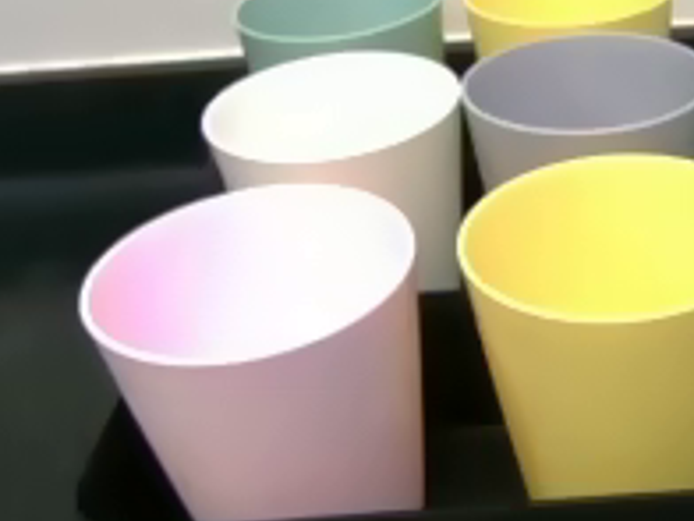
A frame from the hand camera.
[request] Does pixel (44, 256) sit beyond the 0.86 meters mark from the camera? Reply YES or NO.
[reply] NO.
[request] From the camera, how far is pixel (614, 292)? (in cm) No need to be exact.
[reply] Roughly 32 centimeters.
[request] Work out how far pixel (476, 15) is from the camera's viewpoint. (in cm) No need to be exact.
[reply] Roughly 43 centimeters.
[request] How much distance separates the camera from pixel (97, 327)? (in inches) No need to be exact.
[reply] Roughly 11 inches.
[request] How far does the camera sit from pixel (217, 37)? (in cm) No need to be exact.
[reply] Roughly 54 centimeters.
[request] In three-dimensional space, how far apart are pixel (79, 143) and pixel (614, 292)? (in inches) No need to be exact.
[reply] Roughly 12 inches.
